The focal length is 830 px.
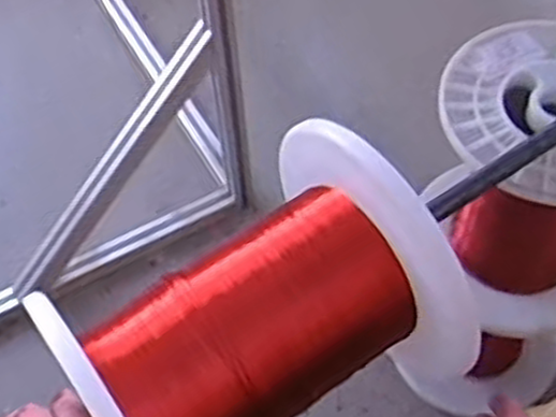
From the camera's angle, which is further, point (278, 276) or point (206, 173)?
point (206, 173)

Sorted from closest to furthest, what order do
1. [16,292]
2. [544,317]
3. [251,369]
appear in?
[251,369] < [544,317] < [16,292]

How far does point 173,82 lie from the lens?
94.9cm

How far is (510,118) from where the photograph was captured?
688 mm

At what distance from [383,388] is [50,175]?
570 mm

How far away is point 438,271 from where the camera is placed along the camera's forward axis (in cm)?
53.6

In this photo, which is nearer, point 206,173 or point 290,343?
point 290,343

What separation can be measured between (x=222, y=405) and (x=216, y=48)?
51.9 centimetres

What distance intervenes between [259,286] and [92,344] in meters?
0.11

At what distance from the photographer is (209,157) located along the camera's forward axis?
1.21 m

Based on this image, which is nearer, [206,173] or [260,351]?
[260,351]

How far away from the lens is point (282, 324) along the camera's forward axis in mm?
530

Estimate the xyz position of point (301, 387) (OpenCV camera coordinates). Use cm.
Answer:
(1.5, 11.6, 54.1)

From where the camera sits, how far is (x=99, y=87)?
1.30 meters

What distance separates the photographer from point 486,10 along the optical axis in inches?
58.19

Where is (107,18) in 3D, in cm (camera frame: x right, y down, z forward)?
(-28.0, -31.2, 137.9)

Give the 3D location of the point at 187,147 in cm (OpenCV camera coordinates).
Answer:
(-13.3, -8.9, 122.8)

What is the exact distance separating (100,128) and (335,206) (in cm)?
75.1

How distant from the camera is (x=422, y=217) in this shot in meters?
0.52

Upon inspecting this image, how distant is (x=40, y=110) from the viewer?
1304 millimetres

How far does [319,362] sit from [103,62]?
0.91m

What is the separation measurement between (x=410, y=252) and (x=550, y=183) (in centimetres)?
18.7

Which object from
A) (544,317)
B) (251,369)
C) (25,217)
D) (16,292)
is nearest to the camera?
(251,369)
